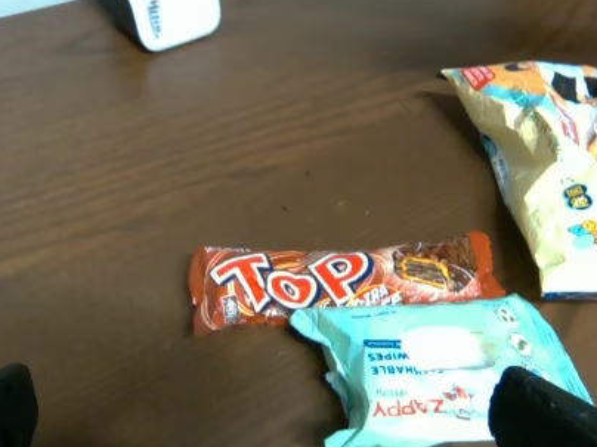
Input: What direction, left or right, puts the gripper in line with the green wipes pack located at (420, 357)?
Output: For the green wipes pack located at (420, 357), it's right.
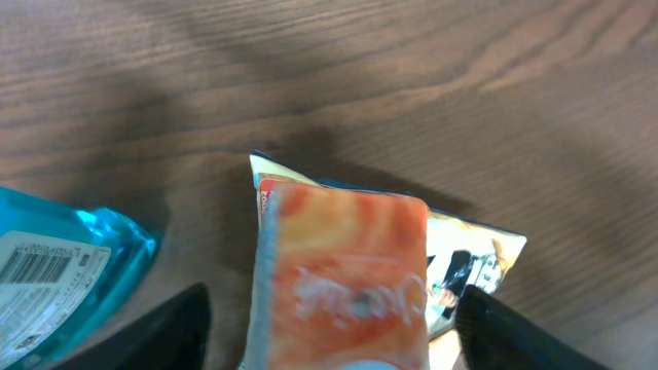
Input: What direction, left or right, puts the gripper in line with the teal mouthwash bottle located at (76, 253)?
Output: For the teal mouthwash bottle located at (76, 253), it's left.
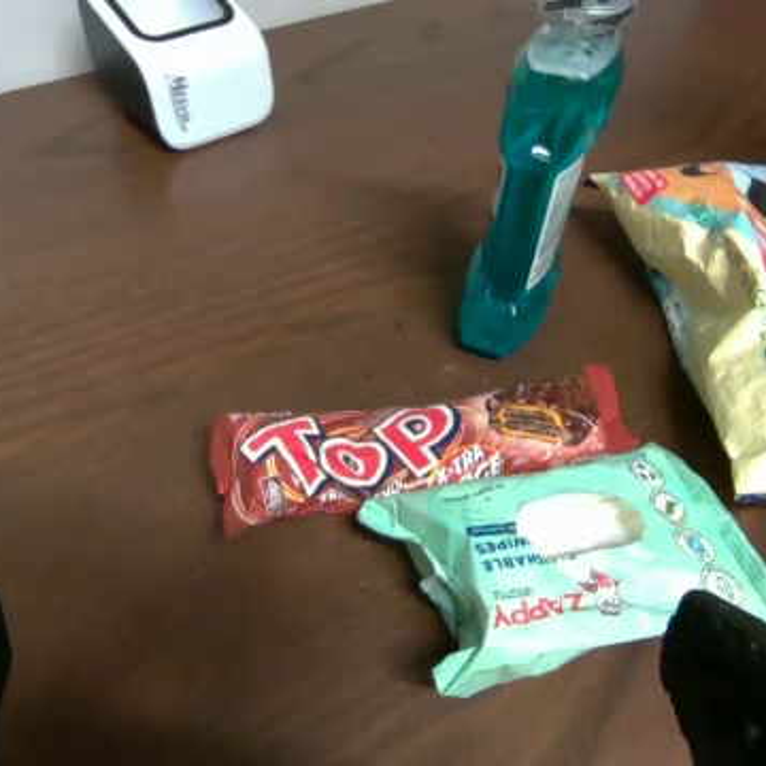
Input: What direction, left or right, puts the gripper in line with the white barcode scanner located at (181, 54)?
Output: For the white barcode scanner located at (181, 54), it's left.
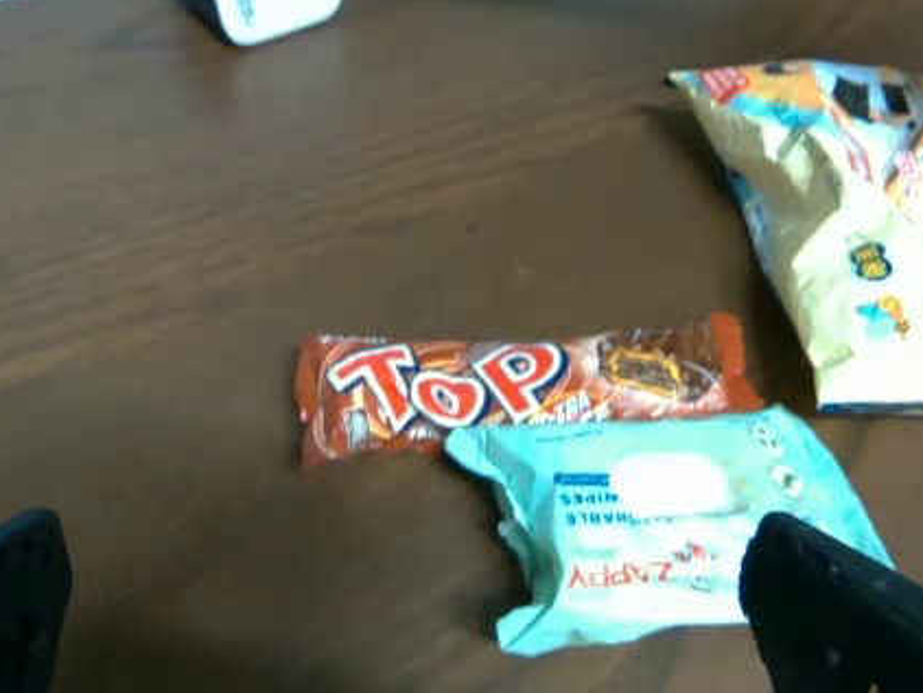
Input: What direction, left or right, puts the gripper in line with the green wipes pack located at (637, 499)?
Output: For the green wipes pack located at (637, 499), it's right.
